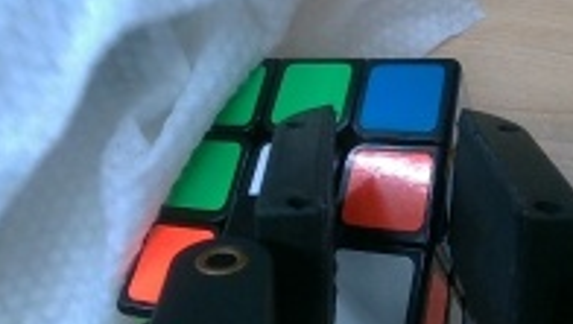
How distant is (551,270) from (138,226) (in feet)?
0.202

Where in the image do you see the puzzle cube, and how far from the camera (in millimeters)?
(358, 182), 94 millimeters

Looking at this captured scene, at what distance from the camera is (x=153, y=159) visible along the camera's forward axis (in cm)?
10.5

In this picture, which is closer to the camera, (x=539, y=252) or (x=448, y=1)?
(x=539, y=252)

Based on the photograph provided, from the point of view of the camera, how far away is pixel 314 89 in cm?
10.7

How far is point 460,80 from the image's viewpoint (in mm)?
98

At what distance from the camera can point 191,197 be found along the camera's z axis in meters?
0.104

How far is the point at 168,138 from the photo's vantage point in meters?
0.104

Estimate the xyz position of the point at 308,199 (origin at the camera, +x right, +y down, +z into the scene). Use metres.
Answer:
(0.003, 0.004, 0.073)

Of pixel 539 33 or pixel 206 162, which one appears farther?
pixel 539 33

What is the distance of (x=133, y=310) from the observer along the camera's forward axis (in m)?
0.100

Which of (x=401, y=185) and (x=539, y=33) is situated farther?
(x=539, y=33)

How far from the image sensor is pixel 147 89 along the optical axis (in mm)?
119

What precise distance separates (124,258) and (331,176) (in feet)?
0.133

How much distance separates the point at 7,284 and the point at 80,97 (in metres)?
0.037

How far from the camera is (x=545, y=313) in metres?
0.072

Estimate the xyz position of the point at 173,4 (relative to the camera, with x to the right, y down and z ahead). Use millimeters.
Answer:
(-19, -27, 108)
